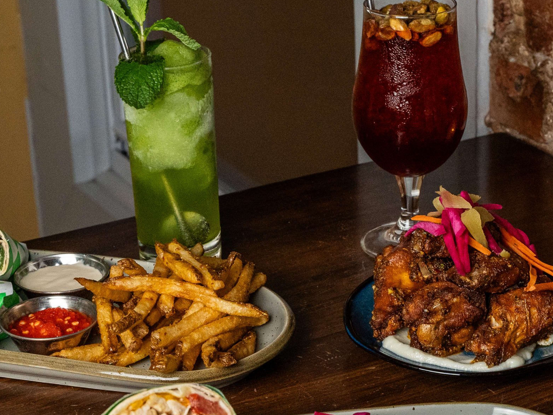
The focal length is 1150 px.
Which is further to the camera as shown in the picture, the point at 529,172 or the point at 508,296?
the point at 529,172

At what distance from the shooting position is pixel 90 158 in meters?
2.72

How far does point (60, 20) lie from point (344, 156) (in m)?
0.82

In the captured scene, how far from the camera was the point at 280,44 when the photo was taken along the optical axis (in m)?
2.24

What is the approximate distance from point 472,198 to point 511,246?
0.06 m

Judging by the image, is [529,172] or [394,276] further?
[529,172]

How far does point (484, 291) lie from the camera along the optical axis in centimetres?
105

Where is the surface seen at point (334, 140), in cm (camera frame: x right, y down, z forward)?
(11, -13, 216)

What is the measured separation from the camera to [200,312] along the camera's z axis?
1058mm

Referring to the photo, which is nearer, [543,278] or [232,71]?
[543,278]

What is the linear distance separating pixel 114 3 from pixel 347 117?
3.08 ft

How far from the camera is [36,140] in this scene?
286 centimetres

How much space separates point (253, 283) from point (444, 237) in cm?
19

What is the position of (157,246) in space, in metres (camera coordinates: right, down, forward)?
(-0.12, 0.04, 1.14)

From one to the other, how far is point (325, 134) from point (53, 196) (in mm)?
928

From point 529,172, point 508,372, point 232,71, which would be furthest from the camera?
point 232,71

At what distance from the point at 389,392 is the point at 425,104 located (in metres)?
0.35

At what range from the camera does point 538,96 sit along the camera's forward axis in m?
1.56

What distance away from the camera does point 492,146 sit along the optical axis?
160 cm

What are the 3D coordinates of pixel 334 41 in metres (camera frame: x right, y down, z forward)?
(0.10, -0.30, 2.07)

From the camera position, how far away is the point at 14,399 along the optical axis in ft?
3.42

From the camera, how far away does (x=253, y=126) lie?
7.81 feet

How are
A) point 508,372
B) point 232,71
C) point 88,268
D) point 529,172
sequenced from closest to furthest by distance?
point 508,372
point 88,268
point 529,172
point 232,71
